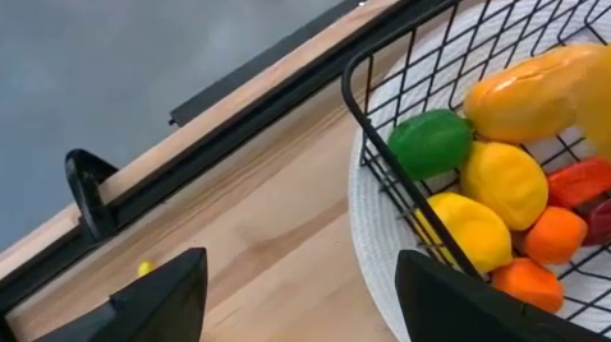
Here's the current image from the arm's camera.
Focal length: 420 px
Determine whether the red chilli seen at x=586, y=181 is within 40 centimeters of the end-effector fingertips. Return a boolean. True
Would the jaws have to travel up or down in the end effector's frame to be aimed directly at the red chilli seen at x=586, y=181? Down
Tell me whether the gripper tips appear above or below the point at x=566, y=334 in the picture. Above
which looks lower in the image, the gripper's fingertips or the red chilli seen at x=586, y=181 The gripper's fingertips
